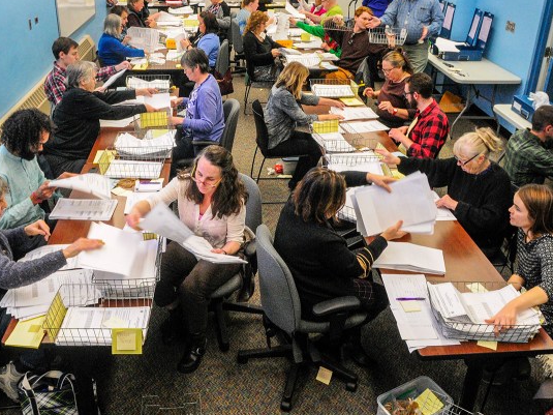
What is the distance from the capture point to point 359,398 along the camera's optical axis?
304 cm

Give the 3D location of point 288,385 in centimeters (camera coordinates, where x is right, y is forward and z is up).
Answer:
(7, 302, -95)

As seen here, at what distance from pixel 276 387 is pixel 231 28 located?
5.96m

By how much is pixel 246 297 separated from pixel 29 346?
1.33 metres

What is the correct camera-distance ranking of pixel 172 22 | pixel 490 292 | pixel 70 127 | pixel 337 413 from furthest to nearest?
pixel 172 22, pixel 70 127, pixel 337 413, pixel 490 292

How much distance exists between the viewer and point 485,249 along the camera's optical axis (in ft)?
11.0

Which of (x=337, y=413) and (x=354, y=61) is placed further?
(x=354, y=61)

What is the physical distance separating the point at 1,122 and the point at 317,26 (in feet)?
14.8

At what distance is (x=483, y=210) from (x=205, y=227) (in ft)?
5.19

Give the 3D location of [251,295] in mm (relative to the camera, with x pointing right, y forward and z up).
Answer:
(-152, 3500, -541)

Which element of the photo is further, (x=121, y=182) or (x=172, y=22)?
(x=172, y=22)

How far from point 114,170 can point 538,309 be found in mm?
2531

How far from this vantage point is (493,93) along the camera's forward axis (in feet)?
21.6

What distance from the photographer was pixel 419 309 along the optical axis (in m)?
2.46

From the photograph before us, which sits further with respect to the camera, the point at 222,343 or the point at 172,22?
the point at 172,22

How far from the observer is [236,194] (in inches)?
120

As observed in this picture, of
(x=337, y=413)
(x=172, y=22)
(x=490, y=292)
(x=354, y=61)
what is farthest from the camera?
(x=172, y=22)

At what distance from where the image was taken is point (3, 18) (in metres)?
5.38

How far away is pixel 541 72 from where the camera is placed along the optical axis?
5.97 metres

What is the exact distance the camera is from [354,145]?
4.13 meters

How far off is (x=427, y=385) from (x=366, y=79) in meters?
3.60

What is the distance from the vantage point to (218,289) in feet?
10.2

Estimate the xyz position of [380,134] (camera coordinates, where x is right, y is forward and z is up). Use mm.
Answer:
(797, 4328, 560)
